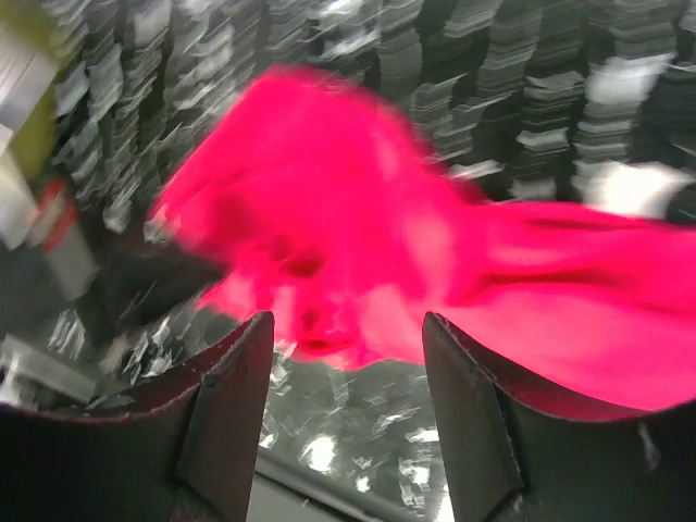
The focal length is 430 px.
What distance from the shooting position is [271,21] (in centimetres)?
32.7

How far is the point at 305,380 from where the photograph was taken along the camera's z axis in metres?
0.38

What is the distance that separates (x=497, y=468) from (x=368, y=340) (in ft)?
0.69

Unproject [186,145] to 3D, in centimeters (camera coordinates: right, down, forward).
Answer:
(-14.9, -10.8, 38.0)

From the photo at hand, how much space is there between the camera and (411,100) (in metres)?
0.30

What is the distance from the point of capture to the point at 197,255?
0.879 ft

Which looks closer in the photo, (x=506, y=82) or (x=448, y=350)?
(x=448, y=350)

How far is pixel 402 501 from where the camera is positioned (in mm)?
361

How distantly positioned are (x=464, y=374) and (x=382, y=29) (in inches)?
10.82

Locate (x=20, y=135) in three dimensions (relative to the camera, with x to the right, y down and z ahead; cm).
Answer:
(-29.9, -11.7, 37.9)

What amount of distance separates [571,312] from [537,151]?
104mm

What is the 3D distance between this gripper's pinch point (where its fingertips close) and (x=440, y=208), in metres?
0.13

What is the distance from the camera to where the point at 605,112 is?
25.4 centimetres

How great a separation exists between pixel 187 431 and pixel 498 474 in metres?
0.06

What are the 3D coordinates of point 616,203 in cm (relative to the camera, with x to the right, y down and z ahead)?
(16.2, -3.8, 26.0)

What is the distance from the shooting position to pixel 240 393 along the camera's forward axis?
4.14 inches

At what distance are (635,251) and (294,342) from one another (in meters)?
0.21

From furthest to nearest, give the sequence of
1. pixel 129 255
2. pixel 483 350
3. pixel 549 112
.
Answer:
pixel 549 112 → pixel 129 255 → pixel 483 350

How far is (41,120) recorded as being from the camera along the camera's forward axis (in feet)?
1.29

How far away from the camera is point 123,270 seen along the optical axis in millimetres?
234

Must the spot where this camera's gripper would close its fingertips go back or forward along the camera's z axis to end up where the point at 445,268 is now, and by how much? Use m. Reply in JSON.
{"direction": "forward", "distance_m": 0.106}

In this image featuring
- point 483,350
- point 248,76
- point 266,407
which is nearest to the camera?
point 483,350

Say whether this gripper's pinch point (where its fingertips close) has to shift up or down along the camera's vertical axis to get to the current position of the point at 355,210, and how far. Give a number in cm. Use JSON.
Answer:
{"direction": "up", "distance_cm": 5.4}

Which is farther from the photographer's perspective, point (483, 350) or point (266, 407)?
point (266, 407)

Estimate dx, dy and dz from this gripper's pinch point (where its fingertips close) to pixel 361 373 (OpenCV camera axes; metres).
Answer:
(0.009, 0.070, 0.203)

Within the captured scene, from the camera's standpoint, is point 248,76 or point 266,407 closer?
point 248,76

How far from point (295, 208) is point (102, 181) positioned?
248mm
